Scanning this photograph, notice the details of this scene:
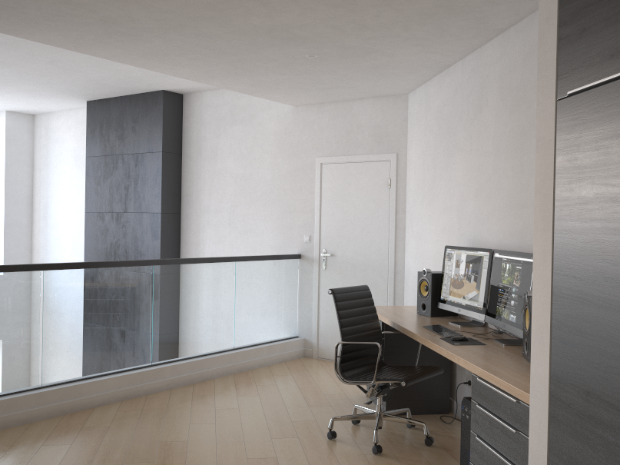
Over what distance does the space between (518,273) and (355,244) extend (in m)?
3.18

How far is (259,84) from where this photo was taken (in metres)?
6.27

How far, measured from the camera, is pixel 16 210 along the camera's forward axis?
10.2 meters

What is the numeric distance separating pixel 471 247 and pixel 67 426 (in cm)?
309

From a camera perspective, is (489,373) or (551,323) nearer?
(551,323)

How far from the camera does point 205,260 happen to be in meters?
6.20

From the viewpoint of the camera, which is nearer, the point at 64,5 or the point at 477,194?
the point at 64,5

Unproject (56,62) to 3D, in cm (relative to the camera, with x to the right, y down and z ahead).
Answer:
(-255, -171, 691)

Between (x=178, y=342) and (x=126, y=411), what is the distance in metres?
1.00

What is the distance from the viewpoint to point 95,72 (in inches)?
289

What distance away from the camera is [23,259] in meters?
10.3

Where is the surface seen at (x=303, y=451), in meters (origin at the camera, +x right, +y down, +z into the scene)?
(-0.04, 1.37, 4.25)

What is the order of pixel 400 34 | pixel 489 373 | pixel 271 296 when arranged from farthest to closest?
pixel 271 296 > pixel 400 34 > pixel 489 373

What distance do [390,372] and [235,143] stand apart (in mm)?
4200

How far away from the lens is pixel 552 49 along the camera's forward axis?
2.57 metres

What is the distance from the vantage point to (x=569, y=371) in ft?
7.93

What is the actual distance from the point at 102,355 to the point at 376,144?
3266 mm

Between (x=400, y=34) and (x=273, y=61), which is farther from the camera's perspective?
(x=273, y=61)

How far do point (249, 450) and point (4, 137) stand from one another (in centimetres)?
758

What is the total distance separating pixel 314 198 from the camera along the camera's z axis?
7241 mm

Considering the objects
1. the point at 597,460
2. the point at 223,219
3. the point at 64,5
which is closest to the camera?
the point at 597,460

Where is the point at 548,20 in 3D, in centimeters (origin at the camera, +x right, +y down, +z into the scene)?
(92, -82, 261)

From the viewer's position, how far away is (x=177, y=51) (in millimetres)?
5133
